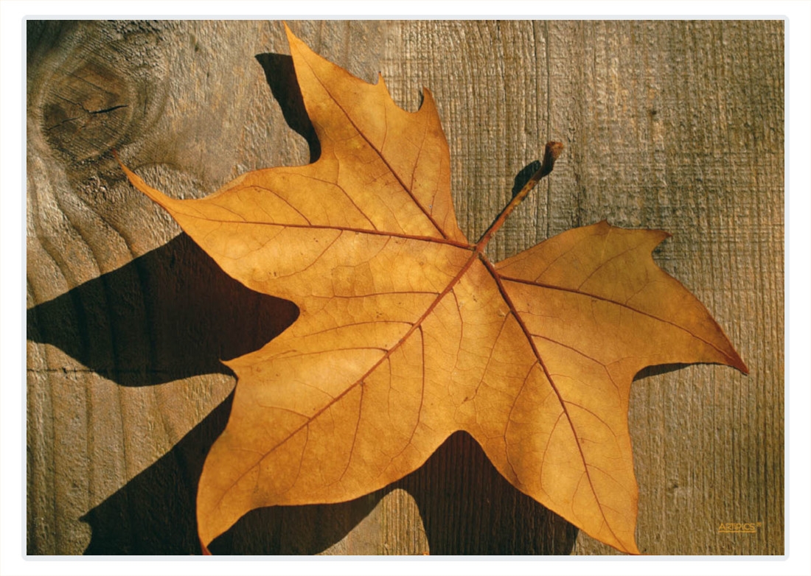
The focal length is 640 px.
- Find the distance between the dried maple leaf at pixel (427,325) and the leaf stem at pixel (523,192). I need it in centimeters.
- 4.5 cm
- Along the viewing direction, how far away is the leaf stem, in centimeters?
- 16.5 cm
- What is the longest dimension of the dried maple leaf at pixel (427,325), in centimeters?
- 15.2 cm
